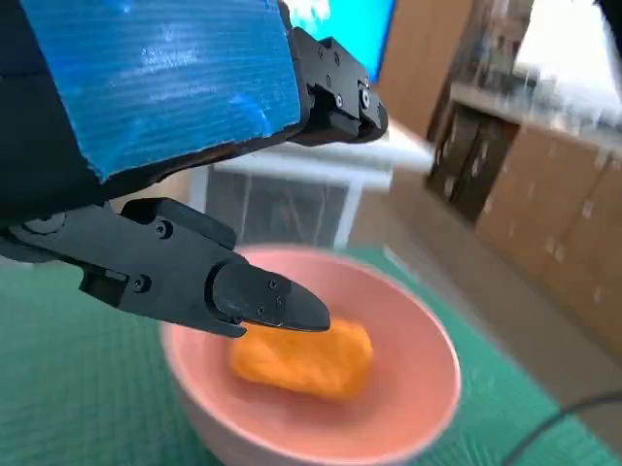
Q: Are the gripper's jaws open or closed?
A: The jaws are open.
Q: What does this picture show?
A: A black robotic gripper with blue tape on it is positioned over a pink bowl holding an orange object.
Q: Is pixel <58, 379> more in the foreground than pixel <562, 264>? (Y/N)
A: Y
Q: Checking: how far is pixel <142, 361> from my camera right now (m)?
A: The depth is 0.32 m.
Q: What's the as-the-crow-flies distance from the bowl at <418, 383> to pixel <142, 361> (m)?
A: Roughly 0.22 m.
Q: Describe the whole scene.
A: A black gripper reaches in from the left over a pink bowl with an orange item in it, which rests on a green surface. The background is blurry, with brown cabinet-like furniture, a white surface and a bright blue screen-like area. A dark cable is visible at the lower right.
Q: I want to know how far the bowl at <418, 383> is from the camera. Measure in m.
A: Looks like 0.26 m.
